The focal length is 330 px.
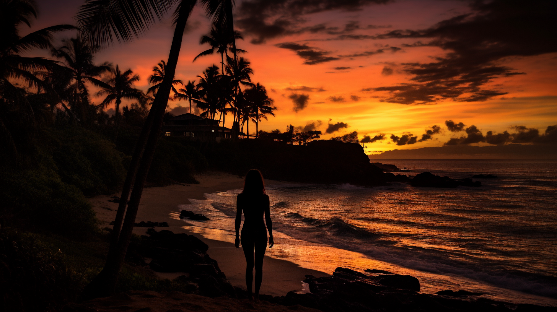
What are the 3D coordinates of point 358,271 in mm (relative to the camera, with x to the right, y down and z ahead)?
(2140, 3095, 8906)

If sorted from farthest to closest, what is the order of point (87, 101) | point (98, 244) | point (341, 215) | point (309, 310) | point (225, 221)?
point (87, 101)
point (341, 215)
point (225, 221)
point (98, 244)
point (309, 310)

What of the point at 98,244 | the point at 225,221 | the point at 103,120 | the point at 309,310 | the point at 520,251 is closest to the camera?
the point at 309,310

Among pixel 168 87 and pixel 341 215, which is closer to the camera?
pixel 168 87

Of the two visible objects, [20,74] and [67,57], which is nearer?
[20,74]

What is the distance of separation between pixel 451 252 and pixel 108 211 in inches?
533

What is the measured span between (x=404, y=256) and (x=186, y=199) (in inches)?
595

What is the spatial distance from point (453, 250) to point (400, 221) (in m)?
6.75

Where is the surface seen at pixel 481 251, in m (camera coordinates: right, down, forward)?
(7.44, 3.49, 12.15)

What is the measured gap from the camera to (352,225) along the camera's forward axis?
1670 centimetres

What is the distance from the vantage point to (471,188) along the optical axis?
44906 millimetres

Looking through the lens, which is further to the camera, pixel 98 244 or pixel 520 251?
pixel 520 251

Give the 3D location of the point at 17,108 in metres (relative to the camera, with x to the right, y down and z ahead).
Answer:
(-9.22, -1.68, 11.73)

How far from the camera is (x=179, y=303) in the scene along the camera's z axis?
4.80 m

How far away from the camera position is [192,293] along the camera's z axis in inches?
233

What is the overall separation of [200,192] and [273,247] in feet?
56.7

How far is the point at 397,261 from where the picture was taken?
1077cm

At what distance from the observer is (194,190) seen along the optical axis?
92.0 ft

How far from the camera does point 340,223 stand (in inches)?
632

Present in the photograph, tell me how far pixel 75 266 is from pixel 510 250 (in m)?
13.8

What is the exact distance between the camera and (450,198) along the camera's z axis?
106ft

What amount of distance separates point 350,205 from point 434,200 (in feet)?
31.3

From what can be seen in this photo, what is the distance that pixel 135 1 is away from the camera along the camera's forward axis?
18.5ft
